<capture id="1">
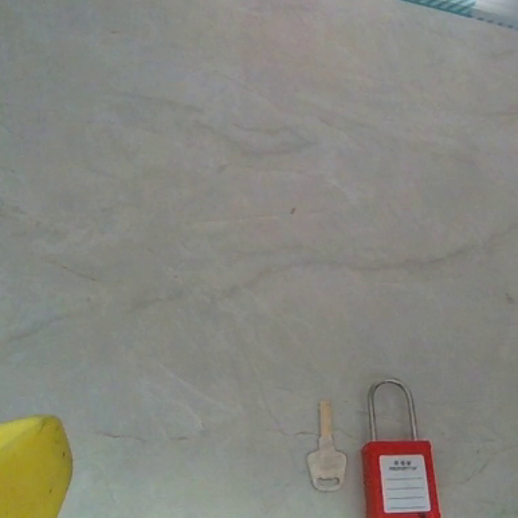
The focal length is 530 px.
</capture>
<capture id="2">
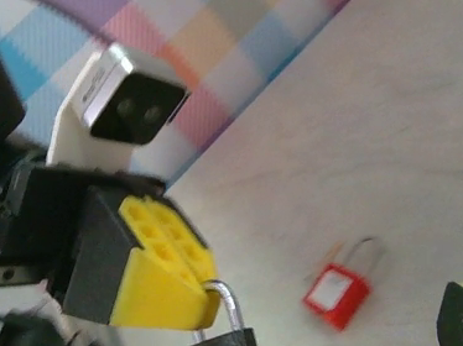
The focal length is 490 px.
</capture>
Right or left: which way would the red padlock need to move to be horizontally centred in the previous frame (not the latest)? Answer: Left
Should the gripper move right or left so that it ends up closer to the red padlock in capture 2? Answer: Right
